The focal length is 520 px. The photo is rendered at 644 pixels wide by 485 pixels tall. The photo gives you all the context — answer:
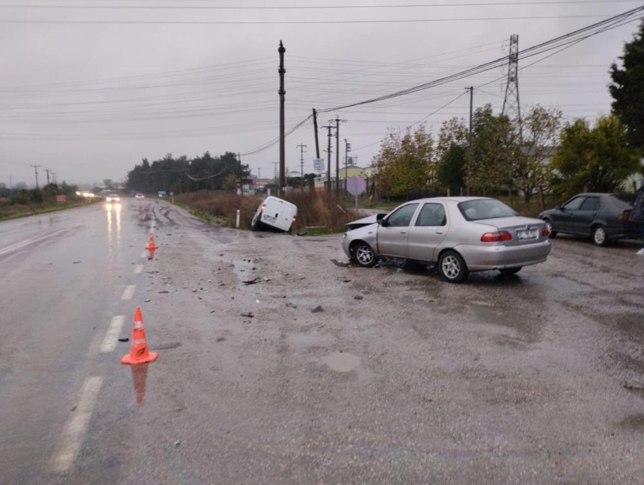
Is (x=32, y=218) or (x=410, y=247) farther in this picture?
(x=32, y=218)

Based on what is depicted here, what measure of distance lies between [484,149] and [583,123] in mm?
10458

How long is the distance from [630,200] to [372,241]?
7996mm

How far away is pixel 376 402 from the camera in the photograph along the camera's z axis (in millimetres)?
4352

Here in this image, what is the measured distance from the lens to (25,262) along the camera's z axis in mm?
12992

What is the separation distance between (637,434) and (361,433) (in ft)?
6.48

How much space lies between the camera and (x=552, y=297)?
27.0 feet

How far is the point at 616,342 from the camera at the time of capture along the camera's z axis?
5883 mm

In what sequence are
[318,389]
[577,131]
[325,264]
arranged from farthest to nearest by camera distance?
1. [577,131]
2. [325,264]
3. [318,389]

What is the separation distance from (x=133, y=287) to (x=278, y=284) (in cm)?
265

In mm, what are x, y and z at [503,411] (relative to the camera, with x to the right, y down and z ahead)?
(1443, 1343, 4141)

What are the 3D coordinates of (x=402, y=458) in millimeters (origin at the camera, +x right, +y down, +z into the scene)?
(534, 1430, 3447)

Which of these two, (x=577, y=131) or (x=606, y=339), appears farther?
(x=577, y=131)

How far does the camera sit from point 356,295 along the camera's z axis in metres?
8.70

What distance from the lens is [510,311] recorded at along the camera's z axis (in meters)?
7.39

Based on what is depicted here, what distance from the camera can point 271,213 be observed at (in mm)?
22344

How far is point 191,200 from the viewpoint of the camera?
243 ft

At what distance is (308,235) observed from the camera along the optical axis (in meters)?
21.7

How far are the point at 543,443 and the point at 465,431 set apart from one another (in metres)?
0.53

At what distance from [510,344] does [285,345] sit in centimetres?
255

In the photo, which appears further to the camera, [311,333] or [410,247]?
[410,247]

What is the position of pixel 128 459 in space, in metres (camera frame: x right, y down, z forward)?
(-1.30, 1.45, 3.48)

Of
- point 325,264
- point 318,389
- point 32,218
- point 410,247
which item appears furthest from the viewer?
point 32,218
